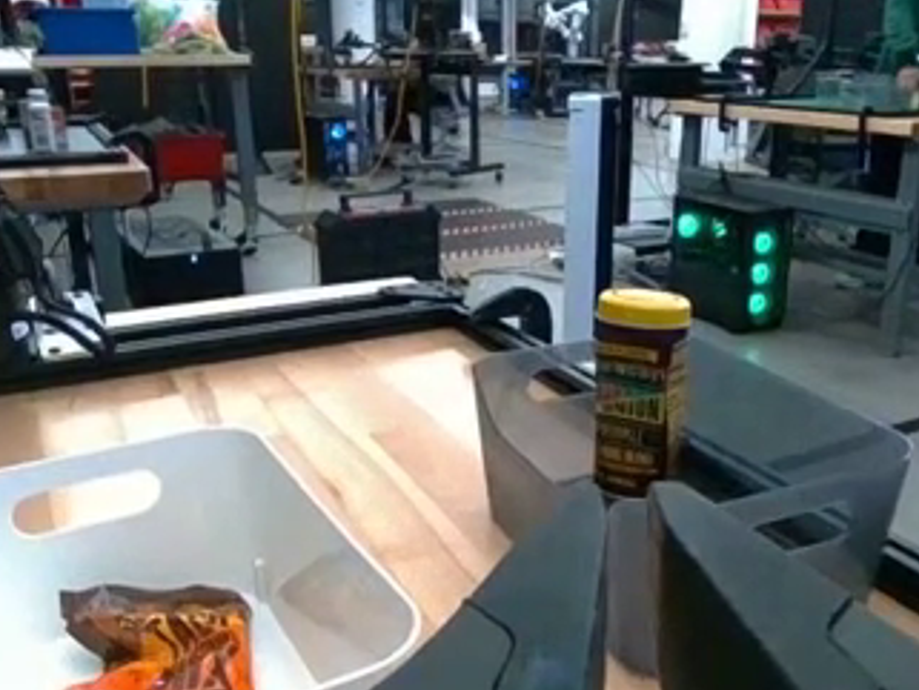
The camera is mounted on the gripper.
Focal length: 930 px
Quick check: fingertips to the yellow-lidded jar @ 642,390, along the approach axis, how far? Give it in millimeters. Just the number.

381

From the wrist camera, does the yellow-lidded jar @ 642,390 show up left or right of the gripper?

right

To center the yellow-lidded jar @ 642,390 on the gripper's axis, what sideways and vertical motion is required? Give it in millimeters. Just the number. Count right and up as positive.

(53, -133)

